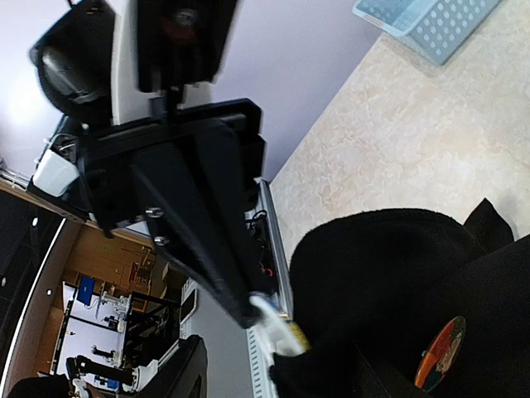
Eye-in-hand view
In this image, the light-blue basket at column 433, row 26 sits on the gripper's right.
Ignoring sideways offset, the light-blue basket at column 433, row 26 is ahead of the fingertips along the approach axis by 272 millimeters.
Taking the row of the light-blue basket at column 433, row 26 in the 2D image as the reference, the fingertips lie below it.
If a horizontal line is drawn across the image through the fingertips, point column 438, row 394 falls below it.
